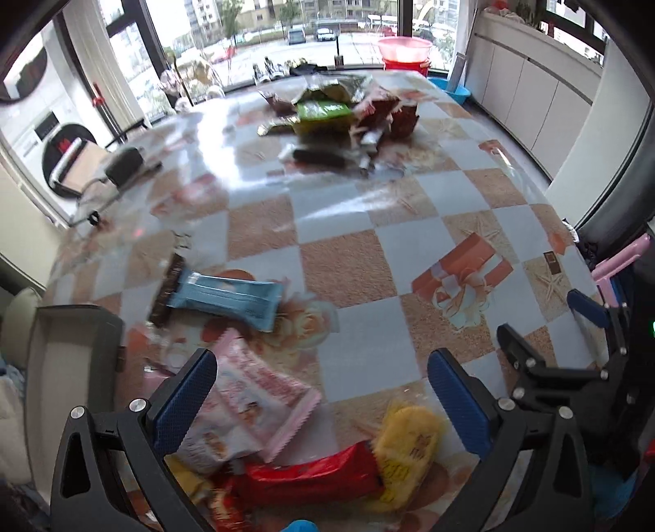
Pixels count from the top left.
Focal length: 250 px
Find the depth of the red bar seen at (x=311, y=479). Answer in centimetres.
That's 10.7 cm.
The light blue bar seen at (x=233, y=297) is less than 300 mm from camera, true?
yes
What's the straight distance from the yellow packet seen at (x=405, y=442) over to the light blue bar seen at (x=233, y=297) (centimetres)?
Around 15.1 cm.
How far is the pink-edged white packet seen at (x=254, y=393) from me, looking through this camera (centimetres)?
Close to 14.1 cm.
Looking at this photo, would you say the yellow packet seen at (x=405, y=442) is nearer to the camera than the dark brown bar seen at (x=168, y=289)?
yes
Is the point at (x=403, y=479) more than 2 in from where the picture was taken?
yes
